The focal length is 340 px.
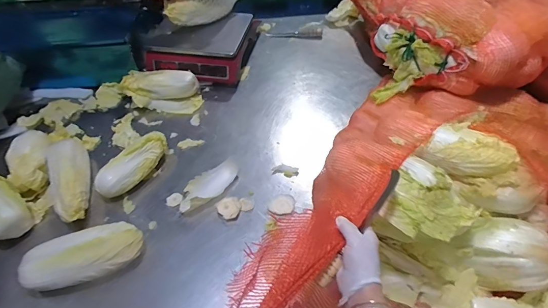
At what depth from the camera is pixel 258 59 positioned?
1.137 m

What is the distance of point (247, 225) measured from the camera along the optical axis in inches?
29.39

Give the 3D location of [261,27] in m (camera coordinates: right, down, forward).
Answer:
(-0.044, -0.456, 1.216)

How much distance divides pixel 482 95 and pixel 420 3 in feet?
0.844

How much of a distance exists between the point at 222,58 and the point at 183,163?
352 millimetres

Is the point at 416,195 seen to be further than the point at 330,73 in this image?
No

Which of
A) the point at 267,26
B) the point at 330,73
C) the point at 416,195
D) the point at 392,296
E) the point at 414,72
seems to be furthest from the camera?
the point at 267,26

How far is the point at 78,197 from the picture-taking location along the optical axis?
75.4cm

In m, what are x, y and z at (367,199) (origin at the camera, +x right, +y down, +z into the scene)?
(0.144, 0.070, 0.521)

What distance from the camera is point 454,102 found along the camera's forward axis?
2.392 feet

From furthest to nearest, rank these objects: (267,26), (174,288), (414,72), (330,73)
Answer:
(267,26) > (330,73) > (414,72) > (174,288)

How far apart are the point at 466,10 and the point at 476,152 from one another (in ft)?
1.026

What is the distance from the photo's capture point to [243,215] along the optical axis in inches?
30.02

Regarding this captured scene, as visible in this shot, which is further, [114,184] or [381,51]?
[381,51]

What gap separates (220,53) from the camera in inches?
39.77

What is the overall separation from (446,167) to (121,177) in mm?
700

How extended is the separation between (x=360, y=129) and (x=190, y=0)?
2.095 ft

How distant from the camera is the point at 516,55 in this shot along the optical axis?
637 mm

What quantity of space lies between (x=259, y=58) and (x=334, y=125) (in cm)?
38.3

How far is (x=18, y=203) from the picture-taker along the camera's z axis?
745 mm

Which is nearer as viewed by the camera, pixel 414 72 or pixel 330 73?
pixel 414 72

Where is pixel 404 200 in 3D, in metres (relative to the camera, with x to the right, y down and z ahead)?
(0.209, 0.075, 0.542)

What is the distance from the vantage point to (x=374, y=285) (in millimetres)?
422
